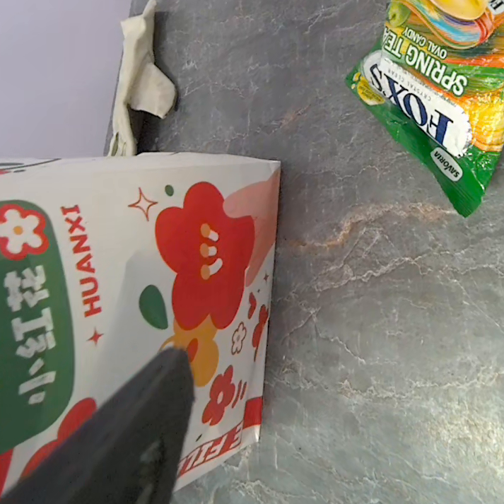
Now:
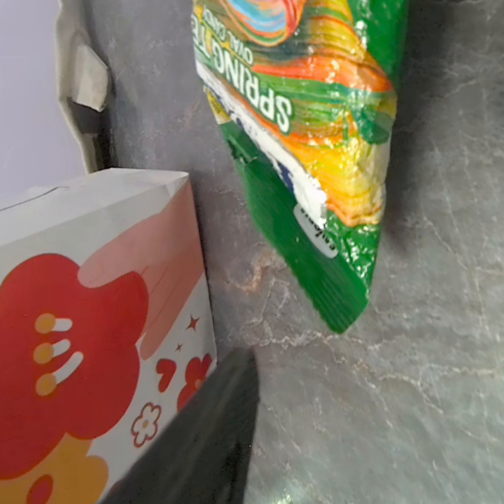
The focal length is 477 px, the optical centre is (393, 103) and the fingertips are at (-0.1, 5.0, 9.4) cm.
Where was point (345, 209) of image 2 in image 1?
[484, 140]
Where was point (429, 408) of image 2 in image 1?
[502, 279]
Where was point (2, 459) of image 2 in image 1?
[182, 312]
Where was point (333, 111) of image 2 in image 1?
[497, 82]
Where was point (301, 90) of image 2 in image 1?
[477, 72]
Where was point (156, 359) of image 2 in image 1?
[250, 290]
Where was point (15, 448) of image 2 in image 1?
[188, 309]
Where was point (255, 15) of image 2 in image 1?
[456, 33]
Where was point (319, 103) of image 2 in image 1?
[489, 78]
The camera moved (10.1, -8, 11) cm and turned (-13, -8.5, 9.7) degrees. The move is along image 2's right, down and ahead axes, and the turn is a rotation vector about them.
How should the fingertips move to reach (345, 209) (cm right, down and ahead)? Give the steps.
In image 1: (484, 140)
Lens distortion: small
Without the rotation = (484, 140) rotated by (13, 8.5, -9.7) degrees = (557, 8)
Disparity in x = 557 - 345 = 212 px
Pixels from centre = 557 - 393 = 164 px
Depth = (focal length * move right - pixels from centre * move ahead) / disparity = (477 * 10.1 - 164 * 11) / 212 = (4817.7 - 1804) / 212 = 3013.7 / 212 = 14.2 cm
Right of the camera: about -1.4 cm
Down from the camera: about 3.0 cm
Offset = (right, down, depth) - fingertips = (-1.4, 3.0, 14.2) - (-0.1, 5.0, 9.4) = (-1.3, -2.0, 4.8) cm
Would the fingertips close on that exact spot? no
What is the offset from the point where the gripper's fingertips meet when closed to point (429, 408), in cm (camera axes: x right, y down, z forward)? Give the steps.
In image 1: (502, 279)
Lens distortion: small
Without the rotation = (502, 279) rotated by (13, 8.5, -9.7) degrees = (591, 143)
Disparity in y = 143 - 408 = -265 px
Pixels from centre = 143 - 103 = 40 px
Depth = (focal length * move down - pixels from centre * move ahead) / disparity = (477 * (-8) - 40 * 11) / (-265) = (-3816 - 440) / (-265) = -4256 / (-265) = 16.1 cm
Right of the camera: about 1.2 cm
Down from the camera: about 9.6 cm
Offset = (right, down, depth) - fingertips = (1.2, 9.6, 16.1) - (-0.1, 5.0, 9.4) = (1.3, 4.6, 6.7) cm
Would the fingertips close on that exact spot? no
